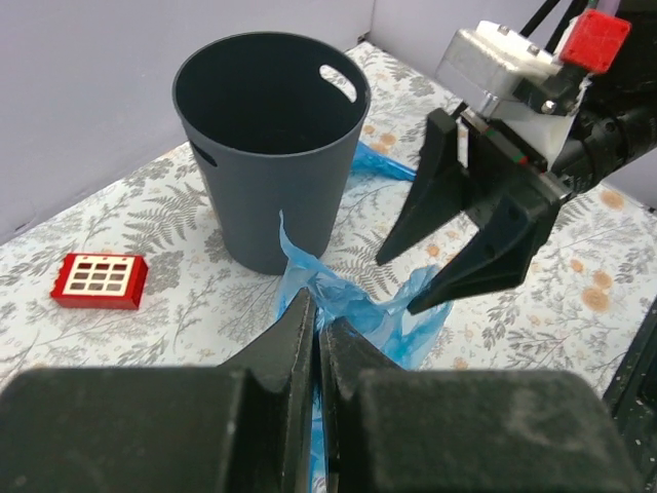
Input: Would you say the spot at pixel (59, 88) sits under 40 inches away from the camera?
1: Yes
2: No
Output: 1
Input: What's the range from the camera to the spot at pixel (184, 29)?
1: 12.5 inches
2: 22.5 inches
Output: 2
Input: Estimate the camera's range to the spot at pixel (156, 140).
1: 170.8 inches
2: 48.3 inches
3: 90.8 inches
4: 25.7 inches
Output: 4
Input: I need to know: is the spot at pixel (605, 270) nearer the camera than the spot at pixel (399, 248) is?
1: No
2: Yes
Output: 1
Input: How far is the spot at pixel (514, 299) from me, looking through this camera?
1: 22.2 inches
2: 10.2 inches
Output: 1
